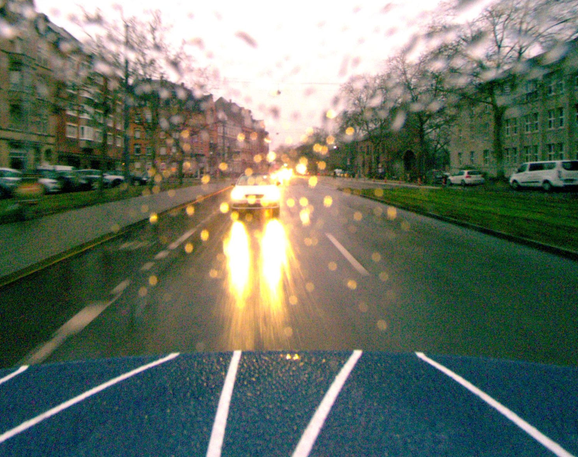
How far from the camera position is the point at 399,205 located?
1423 centimetres

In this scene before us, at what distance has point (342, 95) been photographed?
64.2 m

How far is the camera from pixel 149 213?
39.8 feet

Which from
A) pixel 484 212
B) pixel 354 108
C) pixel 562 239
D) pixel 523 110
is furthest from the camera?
pixel 354 108

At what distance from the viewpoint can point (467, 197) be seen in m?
18.6

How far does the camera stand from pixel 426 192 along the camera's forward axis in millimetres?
21247

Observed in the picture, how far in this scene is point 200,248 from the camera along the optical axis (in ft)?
24.9

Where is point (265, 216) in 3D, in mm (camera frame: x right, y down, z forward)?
(-970, -469, 12759)

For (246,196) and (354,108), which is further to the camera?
(354,108)

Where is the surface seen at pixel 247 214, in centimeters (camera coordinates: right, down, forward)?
(-164, -55, 1317)

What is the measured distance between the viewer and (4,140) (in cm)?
2777

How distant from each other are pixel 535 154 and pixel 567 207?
1324 inches

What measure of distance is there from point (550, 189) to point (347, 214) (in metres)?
19.3

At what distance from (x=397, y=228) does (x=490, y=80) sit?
93.2 feet

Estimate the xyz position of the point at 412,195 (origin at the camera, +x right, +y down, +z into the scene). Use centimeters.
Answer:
(632, -191, 2001)

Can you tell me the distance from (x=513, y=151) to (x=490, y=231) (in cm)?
4383

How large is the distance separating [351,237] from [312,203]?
8008 millimetres

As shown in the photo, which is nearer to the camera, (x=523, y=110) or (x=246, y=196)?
(x=246, y=196)

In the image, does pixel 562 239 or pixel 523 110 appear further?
pixel 523 110

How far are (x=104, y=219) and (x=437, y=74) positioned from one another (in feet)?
111

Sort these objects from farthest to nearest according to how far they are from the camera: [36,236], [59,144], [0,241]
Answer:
[59,144], [36,236], [0,241]

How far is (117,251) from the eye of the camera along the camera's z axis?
7279 mm

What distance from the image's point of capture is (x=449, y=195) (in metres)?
19.4
